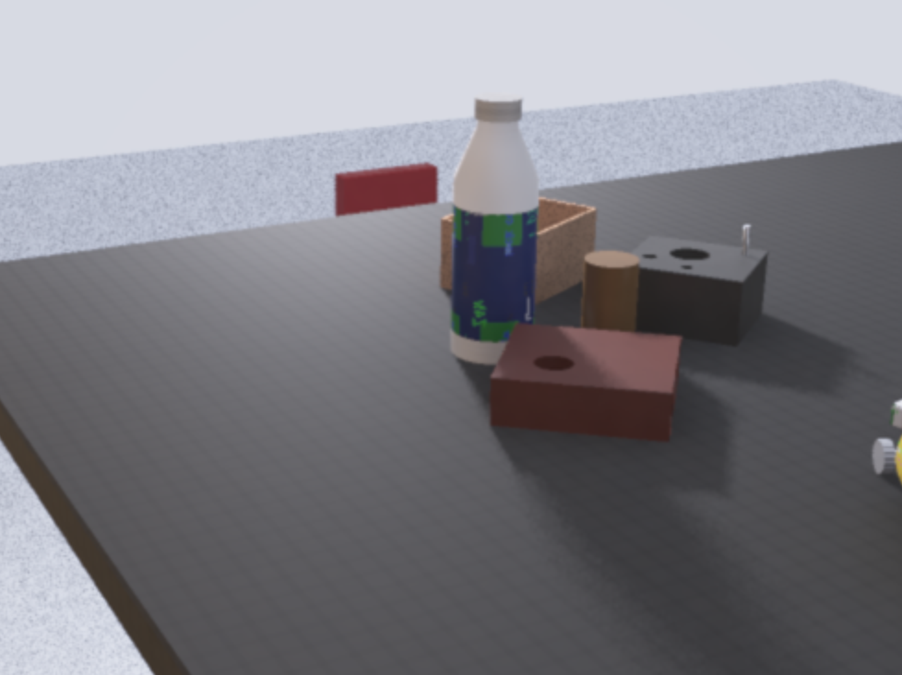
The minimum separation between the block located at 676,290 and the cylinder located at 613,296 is 0.4 inches.
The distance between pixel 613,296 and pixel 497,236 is 3.7 inches.
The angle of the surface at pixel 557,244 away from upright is 0 deg.
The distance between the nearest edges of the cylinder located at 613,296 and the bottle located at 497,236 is 1.4 inches.
